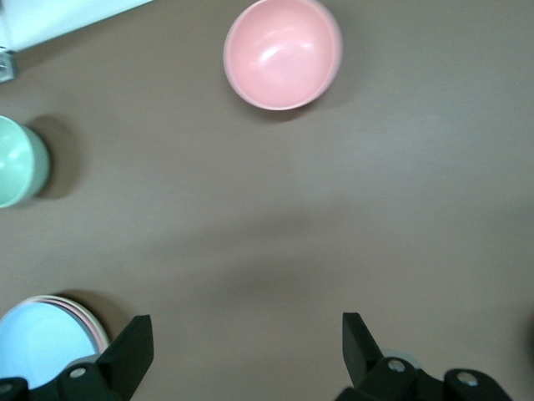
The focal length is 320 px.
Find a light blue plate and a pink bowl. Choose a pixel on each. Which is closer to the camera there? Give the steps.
Light blue plate: pixel (37, 338), depth ≈ 49.8 cm
Pink bowl: pixel (282, 54), depth ≈ 42.4 cm
Compare the depths: 42.4 < 49.8
Closer to the camera: pink bowl
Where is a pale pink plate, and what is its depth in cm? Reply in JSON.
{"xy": [88, 322], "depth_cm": 48.0}
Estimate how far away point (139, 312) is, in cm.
49.6
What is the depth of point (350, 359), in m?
0.134
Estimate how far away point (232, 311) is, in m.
0.468
